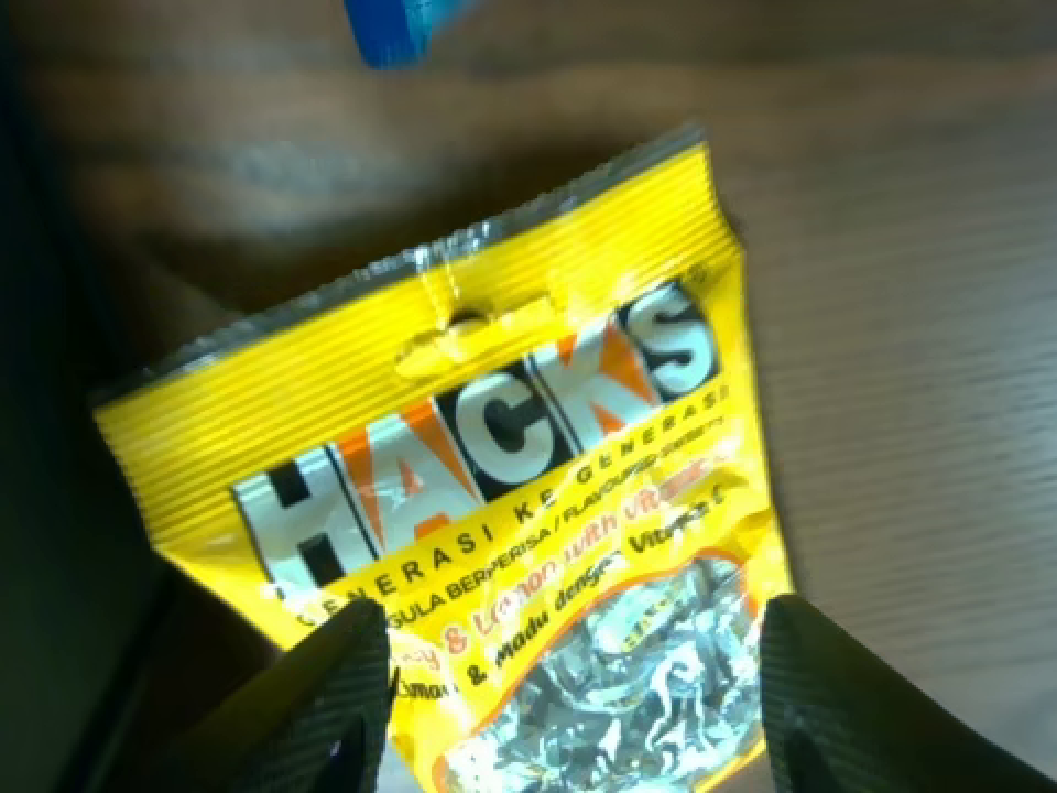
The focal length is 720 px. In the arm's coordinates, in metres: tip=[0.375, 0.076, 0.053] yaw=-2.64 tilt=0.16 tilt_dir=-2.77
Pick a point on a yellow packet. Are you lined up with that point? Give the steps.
Yellow packet: pixel (456, 443)
Spot straight below the gripper: (534, 495)
Error right in the image ≈ -0.013 m
Error up in the image ≈ 0.011 m
Image right, in the arm's axes = (cos(yaw), sin(yaw)) = (cos(-2.64), sin(-2.64)) = (-0.877, -0.481)
Image up, in the arm's axes = (-sin(yaw), cos(yaw)) = (0.481, -0.877)
Move = error right × image right + error up × image up = -0.013 × (-0.877, -0.481) + 0.011 × (0.481, -0.877) = (0.017, -0.003) m
New position = tip + move = (0.375, 0.076) + (0.017, -0.003) = (0.392, 0.073) m
Length of the move = √(0.017² + (-0.003)²) = 0.017 m
Lined up (within 0.02 m)? 0.017 < 0.02, so yes
